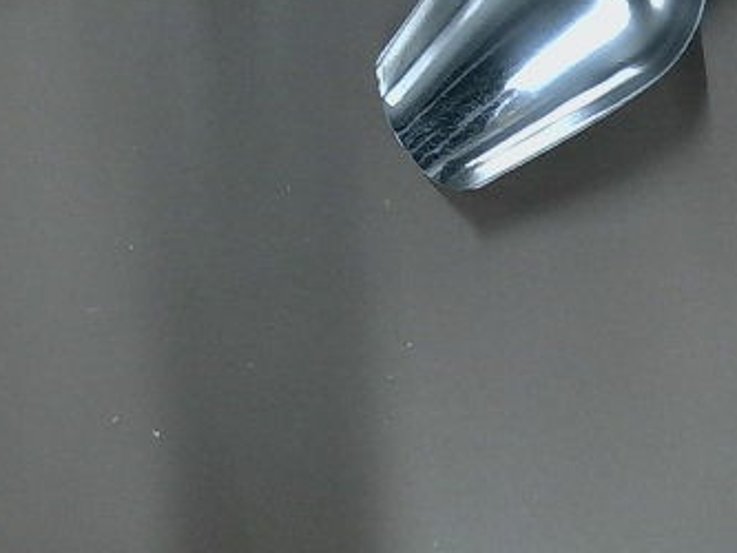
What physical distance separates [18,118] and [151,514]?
187 mm

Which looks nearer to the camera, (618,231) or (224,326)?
(618,231)

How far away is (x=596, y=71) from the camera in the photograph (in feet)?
1.360

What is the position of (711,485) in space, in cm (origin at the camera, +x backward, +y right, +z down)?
(-41.4, 14.4, 8.8)

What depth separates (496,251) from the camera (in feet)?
1.446

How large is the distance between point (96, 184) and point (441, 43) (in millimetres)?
167

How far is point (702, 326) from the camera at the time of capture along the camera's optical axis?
1.380 feet

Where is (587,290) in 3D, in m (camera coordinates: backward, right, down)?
(-0.432, 0.094, 0.006)

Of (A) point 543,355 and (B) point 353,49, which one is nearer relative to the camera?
(A) point 543,355

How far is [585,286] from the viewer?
0.432 metres

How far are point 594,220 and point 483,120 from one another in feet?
0.209

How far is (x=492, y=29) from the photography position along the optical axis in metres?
0.424

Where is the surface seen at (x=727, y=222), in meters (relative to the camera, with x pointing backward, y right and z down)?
(-0.422, 0.152, -0.024)

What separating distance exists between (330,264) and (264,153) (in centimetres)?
5.7

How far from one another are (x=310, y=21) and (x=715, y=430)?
0.251m

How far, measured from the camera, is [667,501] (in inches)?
16.41

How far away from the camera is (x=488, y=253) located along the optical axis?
1.448 ft

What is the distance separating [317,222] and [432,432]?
10.5 centimetres

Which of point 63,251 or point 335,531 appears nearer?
point 335,531

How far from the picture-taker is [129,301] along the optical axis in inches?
18.53

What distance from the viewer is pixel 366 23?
461 mm
